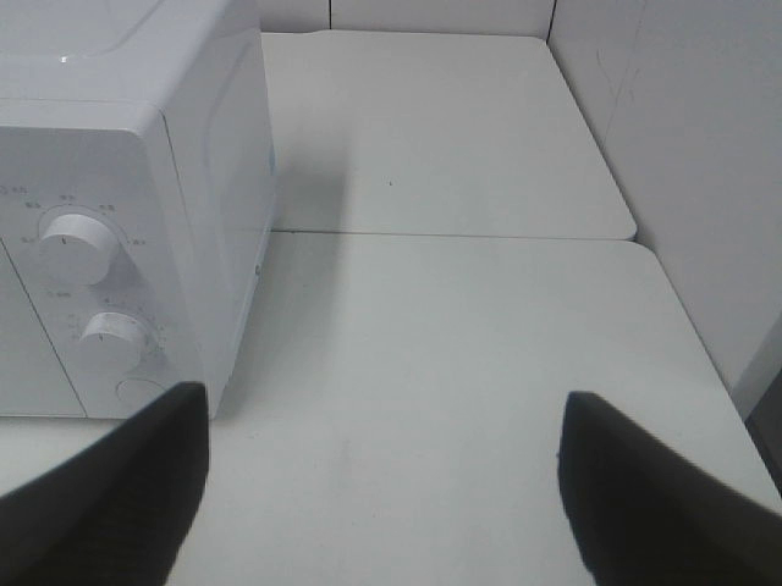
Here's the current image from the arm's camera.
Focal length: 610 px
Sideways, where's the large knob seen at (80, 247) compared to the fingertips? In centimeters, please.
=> left by 15.5 cm
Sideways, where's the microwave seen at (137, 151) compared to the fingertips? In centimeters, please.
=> left by 11.8 cm
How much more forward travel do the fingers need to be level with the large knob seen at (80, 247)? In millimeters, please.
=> roughly 200 mm
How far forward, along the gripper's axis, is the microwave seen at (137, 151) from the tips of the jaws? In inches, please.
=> roughly 7.8 in
